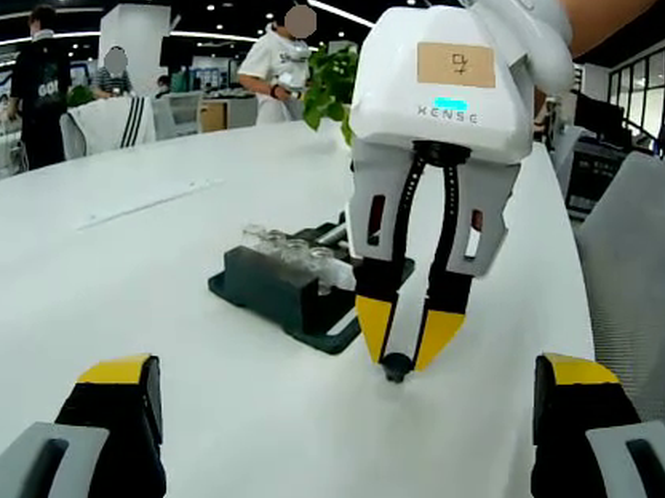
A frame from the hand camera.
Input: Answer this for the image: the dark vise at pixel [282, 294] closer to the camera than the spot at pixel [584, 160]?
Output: Yes.
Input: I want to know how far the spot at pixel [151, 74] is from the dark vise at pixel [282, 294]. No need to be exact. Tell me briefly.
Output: Looks like 6267 millimetres.
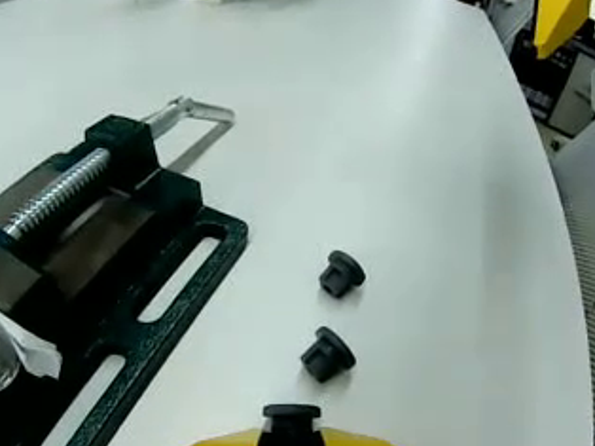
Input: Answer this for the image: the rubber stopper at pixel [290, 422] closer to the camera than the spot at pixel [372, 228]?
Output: Yes.
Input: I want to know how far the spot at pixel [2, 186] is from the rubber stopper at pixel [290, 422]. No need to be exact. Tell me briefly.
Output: Looks like 212 millimetres.
